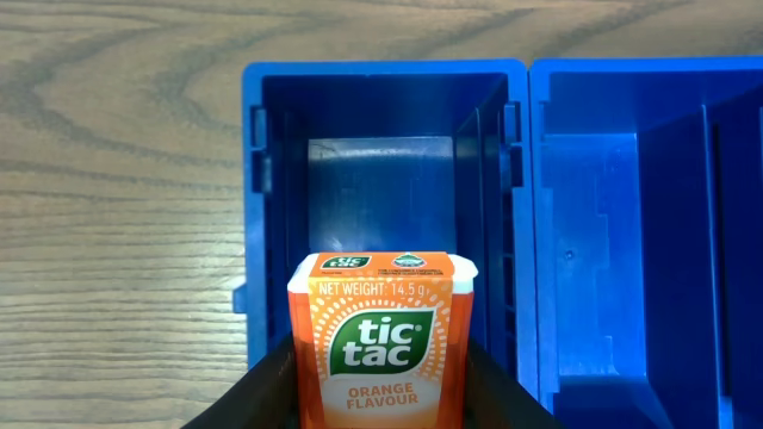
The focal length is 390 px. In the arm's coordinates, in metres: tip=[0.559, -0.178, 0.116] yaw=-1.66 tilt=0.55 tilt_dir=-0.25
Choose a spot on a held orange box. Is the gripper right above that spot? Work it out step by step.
Held orange box: pixel (384, 347)
Spot straight below the gripper: (374, 358)
Offset right in the picture: about 0.001 m
Offset up in the picture: about 0.009 m
Picture right, in the arm's axes = (cos(yaw), sin(yaw)) = (cos(-1.66), sin(-1.66)) = (-0.089, -0.996)
Picture up, in the arm's axes = (-sin(yaw), cos(yaw)) = (0.996, -0.089)
Move = offset right * picture right + offset up * picture up = 0.001 * (-0.089, -0.996) + 0.009 * (0.996, -0.089) = (0.009, -0.002) m
New position = tip + move = (0.559, -0.178) + (0.009, -0.002) = (0.568, -0.180) m
Length of the move = sqrt(0.009^2 + (-0.002)^2) = 0.009 m
Lined up (within 0.02 m)? 0.009 < 0.02, so yes
